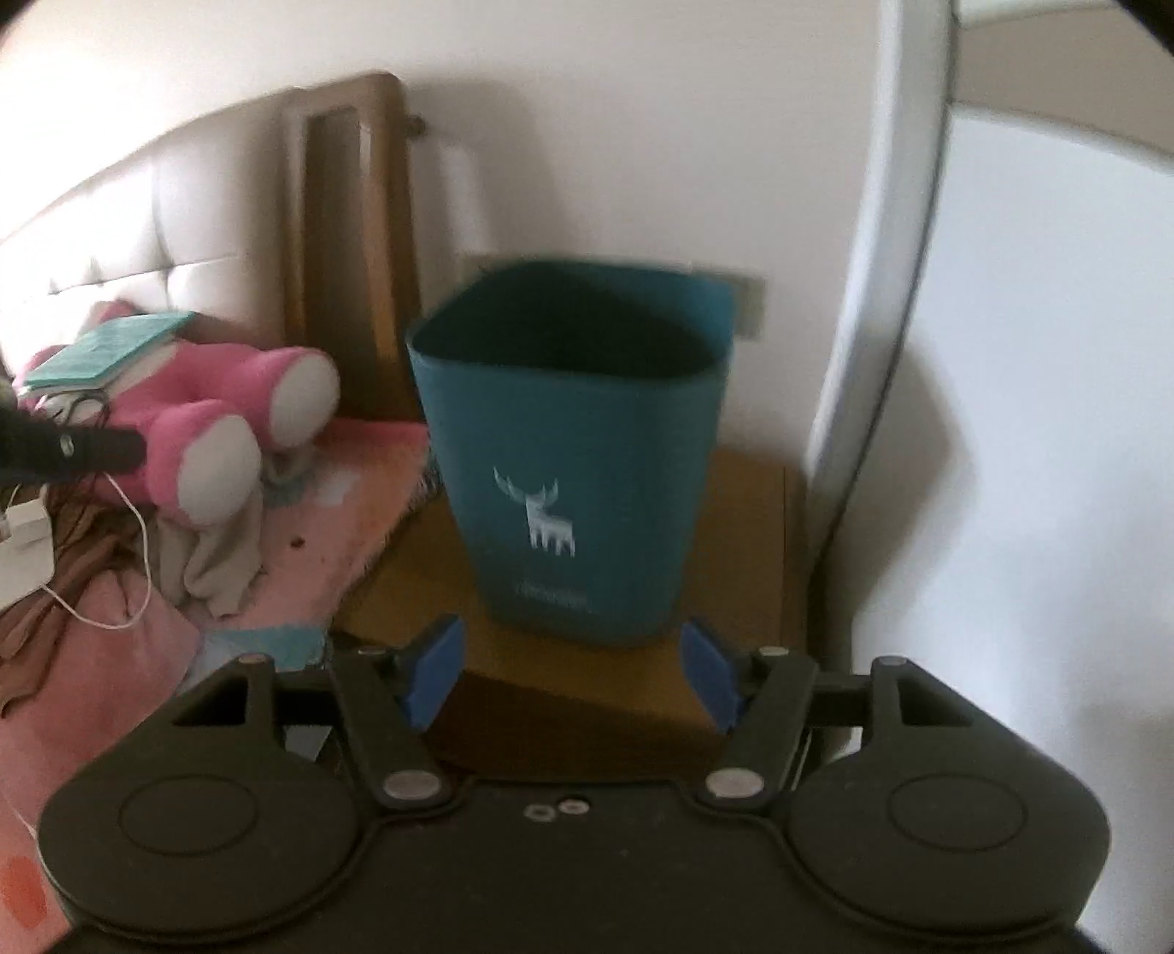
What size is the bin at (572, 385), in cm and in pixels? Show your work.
Physical size ≈ 33.7 cm
Opposite edges: (521, 625), (583, 264)
Size in pixels = √((583 − 521)² + (625 − 264)²) = 366 px
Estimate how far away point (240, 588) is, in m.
0.499
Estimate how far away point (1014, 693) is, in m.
0.214
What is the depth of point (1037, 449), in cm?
23.2
